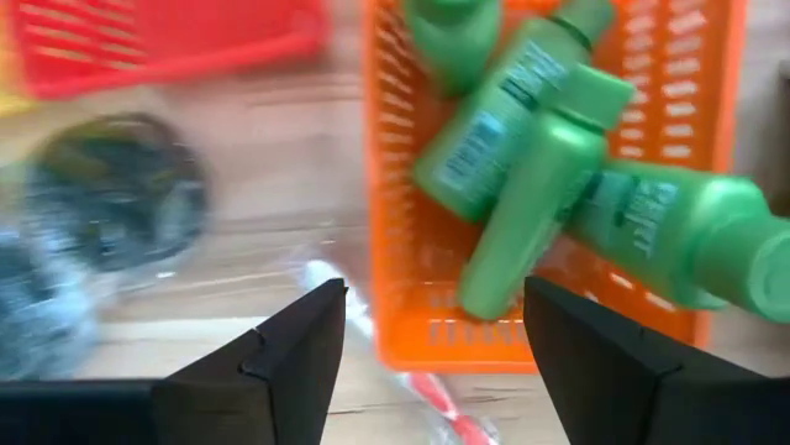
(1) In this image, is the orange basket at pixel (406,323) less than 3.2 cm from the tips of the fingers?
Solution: no
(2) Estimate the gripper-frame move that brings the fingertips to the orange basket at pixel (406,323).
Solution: left: 0.9 cm; down: 3.8 cm; forward: 4.1 cm
